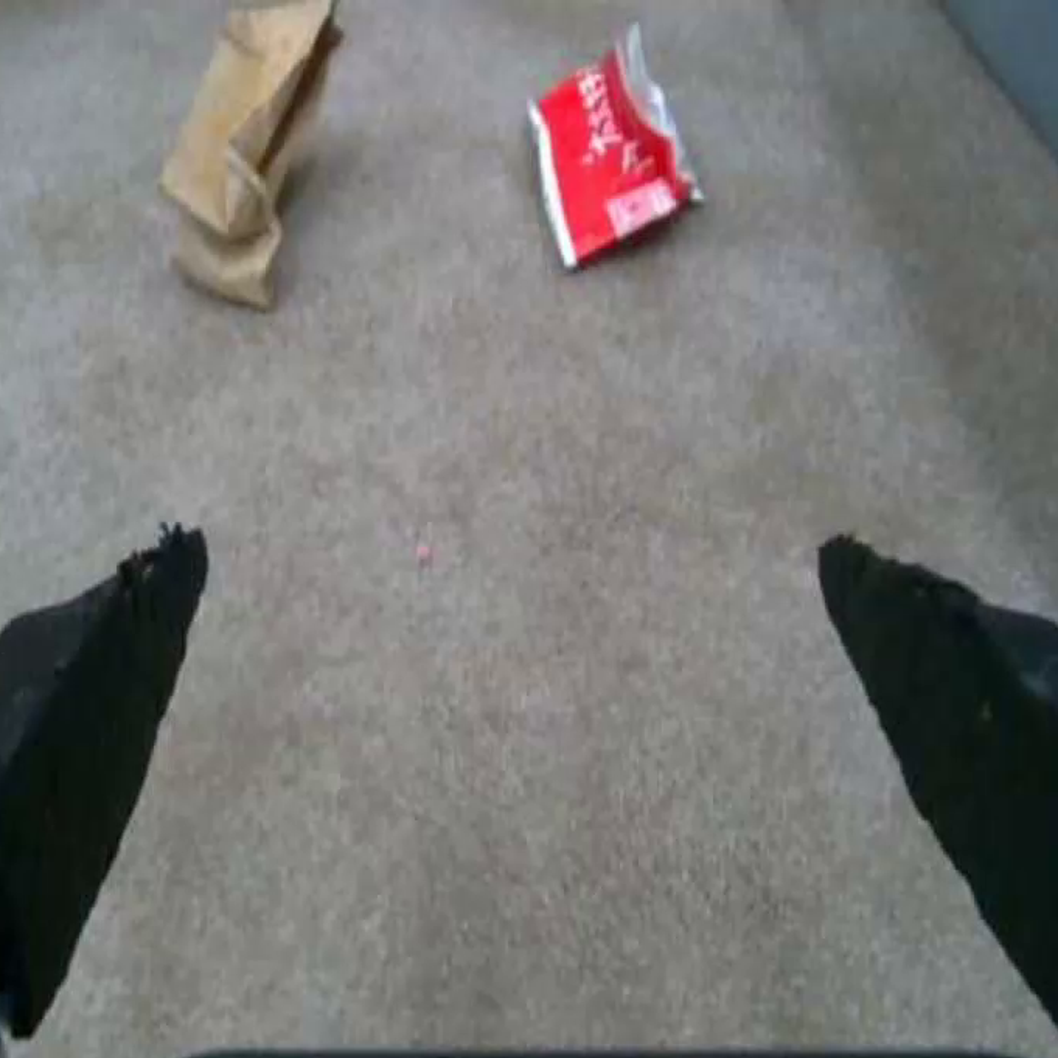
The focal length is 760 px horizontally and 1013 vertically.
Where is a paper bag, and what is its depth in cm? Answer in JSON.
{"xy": [247, 149], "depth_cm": 44.7}
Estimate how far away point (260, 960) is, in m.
0.26
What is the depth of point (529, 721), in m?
0.30
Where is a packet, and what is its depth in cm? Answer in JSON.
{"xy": [612, 149], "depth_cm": 49.9}
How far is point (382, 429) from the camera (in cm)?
40.2
